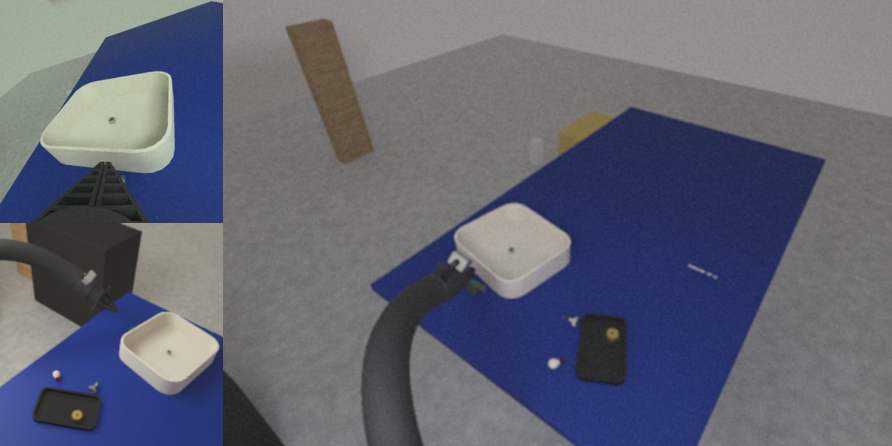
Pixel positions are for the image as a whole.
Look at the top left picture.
- distance from camera to the bin near (130,128)? Answer in cm. No need to be exact.
- 37 cm.
- What is the forward (approach-axis) distance from the jaw tips to the nut near (112,120)? Answer in cm. No need to be exact.
- 25 cm.
- Gripper pointing at the nut near (112,120) with under 3 cm of offset from its axis?
- Yep.
- Would you say the bin near (130,128) is left or right of the gripper?
- Right.
